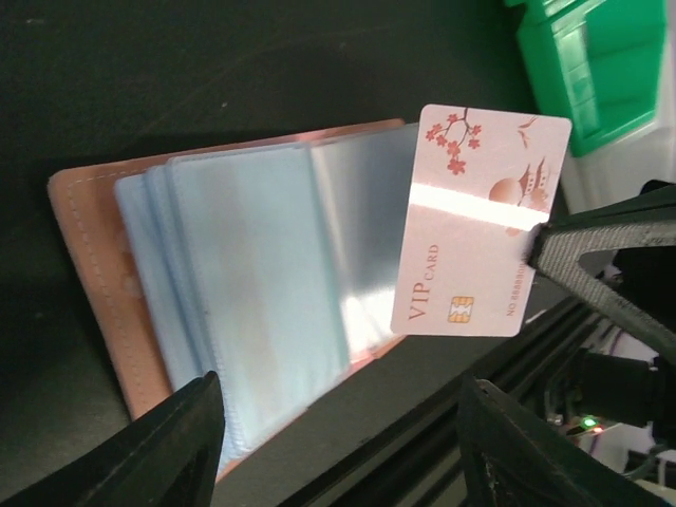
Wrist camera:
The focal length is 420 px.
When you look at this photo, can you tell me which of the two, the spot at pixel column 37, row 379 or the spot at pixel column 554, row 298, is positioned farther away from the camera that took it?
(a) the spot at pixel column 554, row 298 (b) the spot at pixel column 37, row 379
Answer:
a
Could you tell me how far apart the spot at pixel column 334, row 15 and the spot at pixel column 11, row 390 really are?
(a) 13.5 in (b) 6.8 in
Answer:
b
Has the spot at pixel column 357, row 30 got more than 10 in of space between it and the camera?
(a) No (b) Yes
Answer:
a
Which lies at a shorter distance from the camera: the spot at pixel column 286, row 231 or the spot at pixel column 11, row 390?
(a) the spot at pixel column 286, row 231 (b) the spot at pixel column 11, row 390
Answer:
b
